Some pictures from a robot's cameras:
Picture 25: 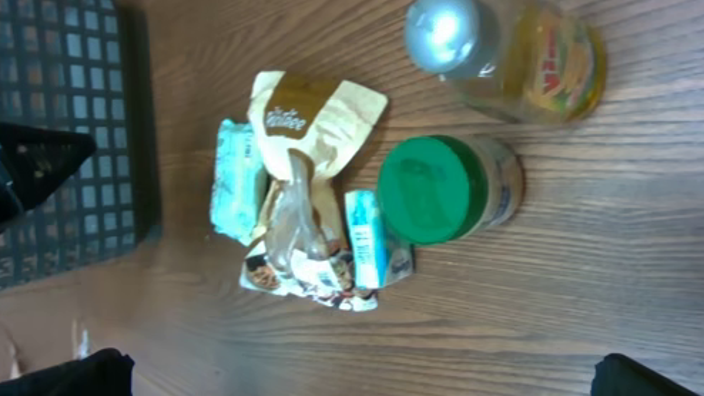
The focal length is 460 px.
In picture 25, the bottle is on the right.
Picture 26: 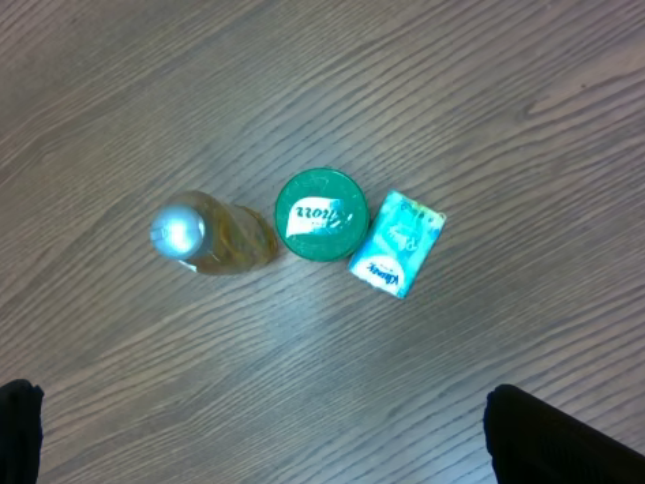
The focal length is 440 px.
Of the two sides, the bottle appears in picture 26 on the left.
